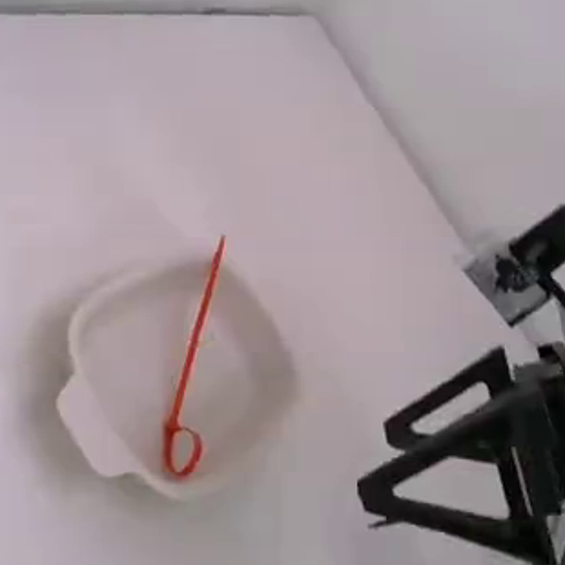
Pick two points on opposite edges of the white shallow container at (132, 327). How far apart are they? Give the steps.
Physical span ≈ 14.8 cm
Opposite edges: (111, 280), (231, 472)
Apparent span = sqrt((231 - 111)^2 + (472 - 280)^2) = 226 px
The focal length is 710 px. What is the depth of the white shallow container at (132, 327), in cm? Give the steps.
Depth = focal length * physical span / apparent span = 710 * 14.8 / 226 = 46.5 cm
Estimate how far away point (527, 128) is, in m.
0.90
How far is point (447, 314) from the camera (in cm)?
85.2
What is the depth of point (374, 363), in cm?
69.6
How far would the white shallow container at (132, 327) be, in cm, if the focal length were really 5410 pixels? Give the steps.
Depth = focal length * physical span / apparent span = 5410 * 14.8 / 226 = 354.3 cm
